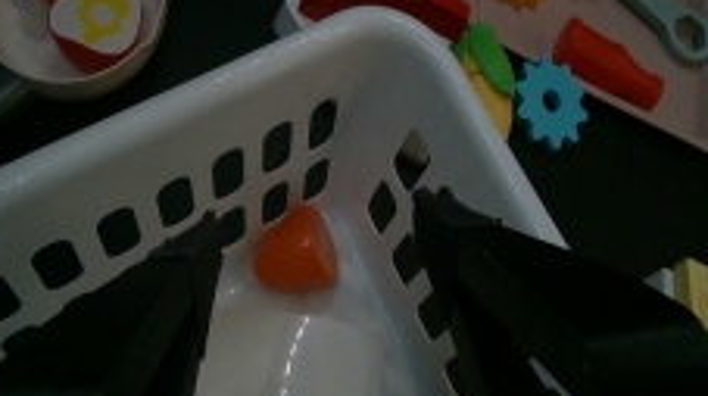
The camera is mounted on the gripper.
Ignore everything else; how wide is the orange wedge, in centimeters?
Approximately 4.3 cm.
Quick one: the plate or the orange wedge, which is farther out from the camera?
The plate.
Measure the orange wedge located at x=294, y=251 to the plate located at x=14, y=23, straight line. In centimeters, please.
Approximately 21.1 cm.
